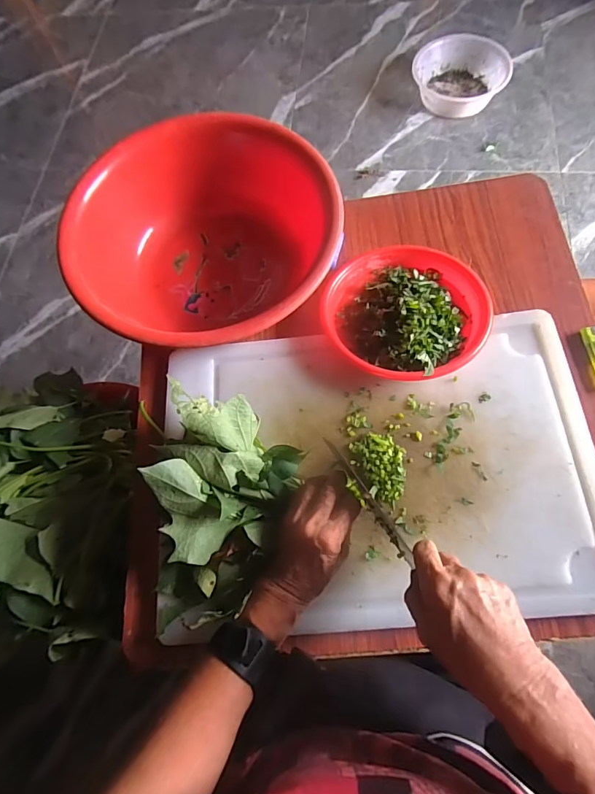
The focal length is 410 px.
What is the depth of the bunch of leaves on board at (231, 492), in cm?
41.3
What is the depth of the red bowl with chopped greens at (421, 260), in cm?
50.0
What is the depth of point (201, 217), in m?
0.461
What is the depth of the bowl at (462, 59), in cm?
123.9
